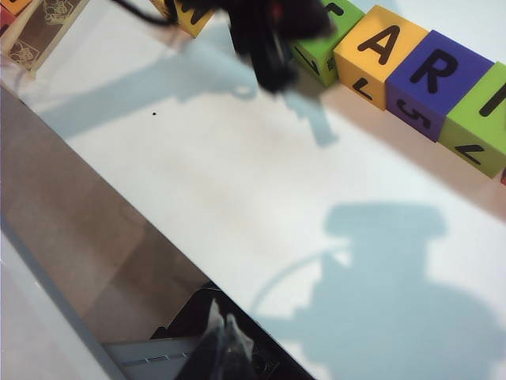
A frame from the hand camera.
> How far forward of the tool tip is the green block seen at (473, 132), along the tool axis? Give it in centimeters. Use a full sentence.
Along the gripper's pointing direction, the green block seen at (473, 132) lies ahead of the fingertips by 16.5 cm.
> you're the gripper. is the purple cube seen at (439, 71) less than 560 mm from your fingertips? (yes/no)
yes
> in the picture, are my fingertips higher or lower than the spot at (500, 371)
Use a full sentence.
The fingertips are higher in the picture.
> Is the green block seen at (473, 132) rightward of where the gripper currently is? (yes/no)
yes
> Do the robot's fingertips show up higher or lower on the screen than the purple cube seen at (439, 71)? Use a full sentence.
In the shot, the robot's fingertips appear lower than the purple cube seen at (439, 71).
